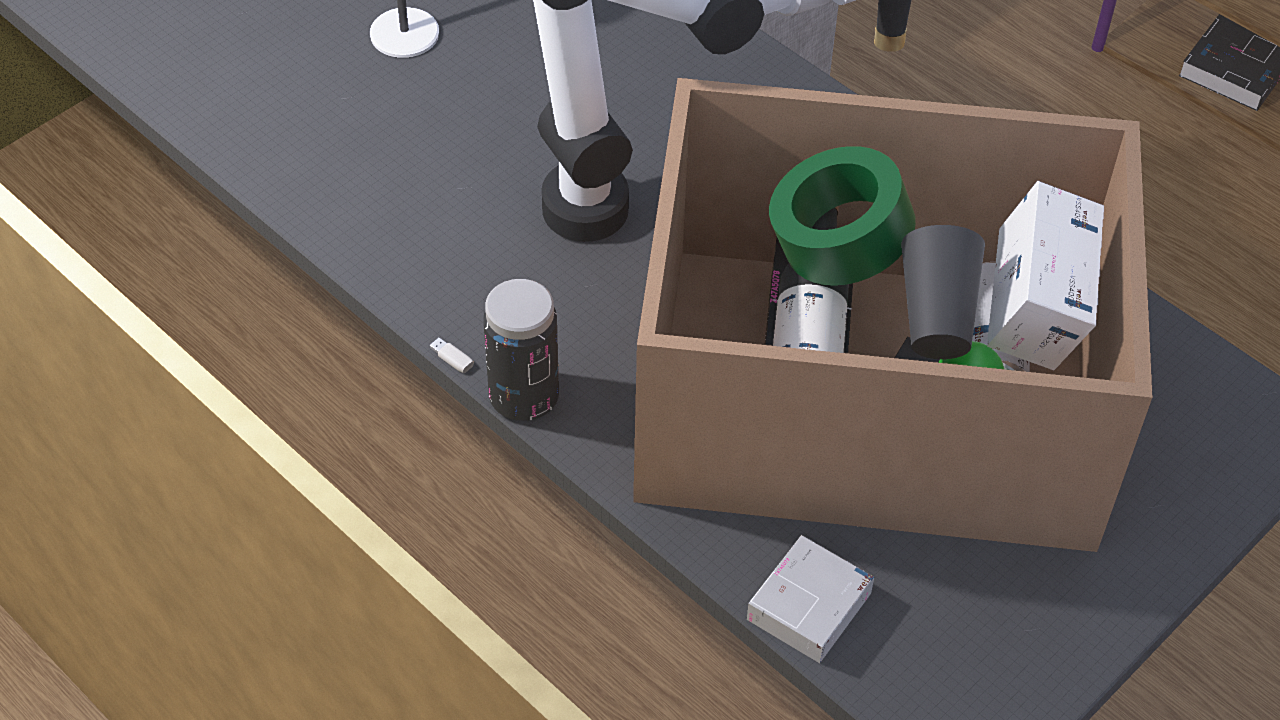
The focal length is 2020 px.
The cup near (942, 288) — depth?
164 centimeters
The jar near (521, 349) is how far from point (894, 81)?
168 centimeters
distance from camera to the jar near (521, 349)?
172 centimeters
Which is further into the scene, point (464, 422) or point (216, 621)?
point (464, 422)
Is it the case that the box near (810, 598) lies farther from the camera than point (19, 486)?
no
